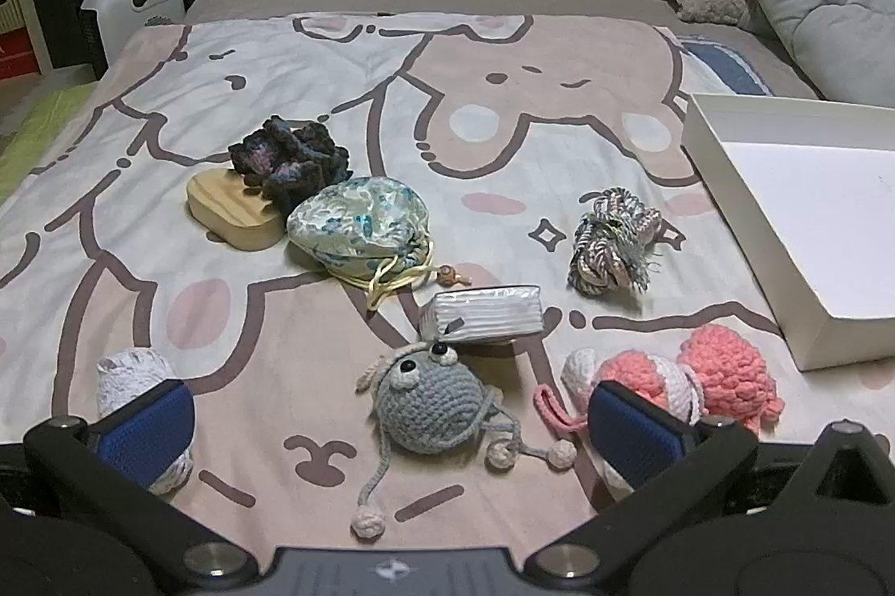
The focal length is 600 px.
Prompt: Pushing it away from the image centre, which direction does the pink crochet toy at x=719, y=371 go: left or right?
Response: right

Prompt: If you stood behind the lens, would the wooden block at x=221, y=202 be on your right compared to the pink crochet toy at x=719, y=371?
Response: no

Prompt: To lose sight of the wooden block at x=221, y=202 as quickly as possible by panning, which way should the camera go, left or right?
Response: right

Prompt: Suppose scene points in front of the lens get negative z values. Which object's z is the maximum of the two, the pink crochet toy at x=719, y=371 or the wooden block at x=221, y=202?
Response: the pink crochet toy

